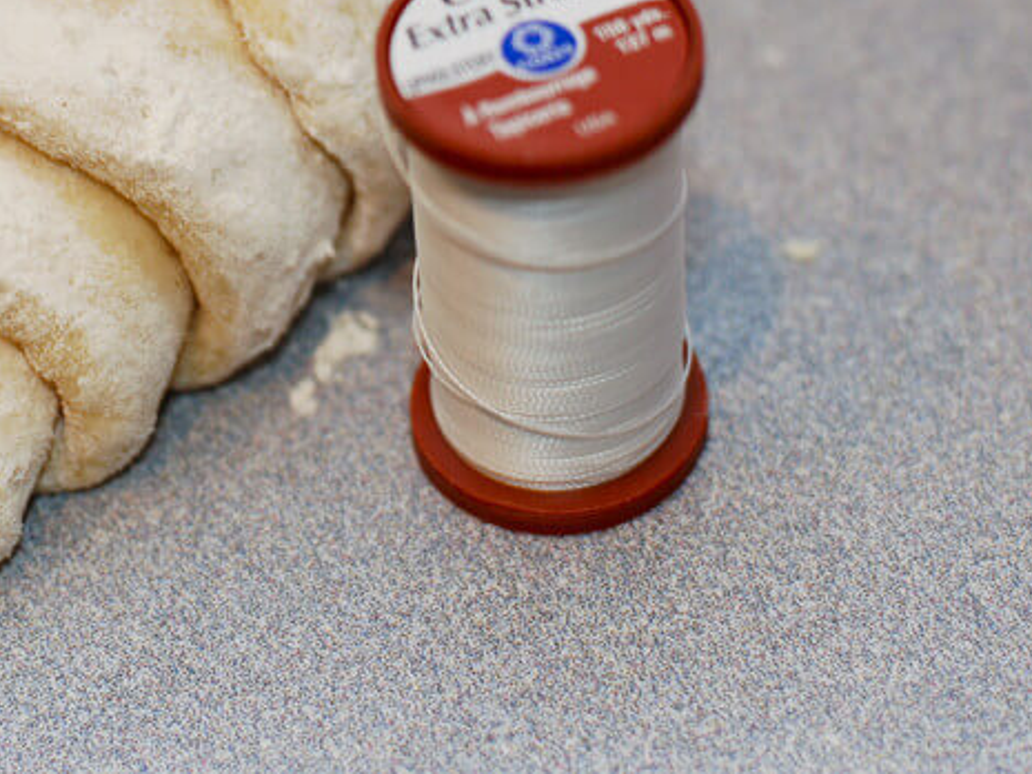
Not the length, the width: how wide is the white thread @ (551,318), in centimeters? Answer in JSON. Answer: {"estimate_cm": 2.7}
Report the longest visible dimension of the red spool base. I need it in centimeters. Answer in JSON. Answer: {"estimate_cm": 2.9}
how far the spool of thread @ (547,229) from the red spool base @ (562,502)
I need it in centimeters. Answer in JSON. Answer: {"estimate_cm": 3.9}
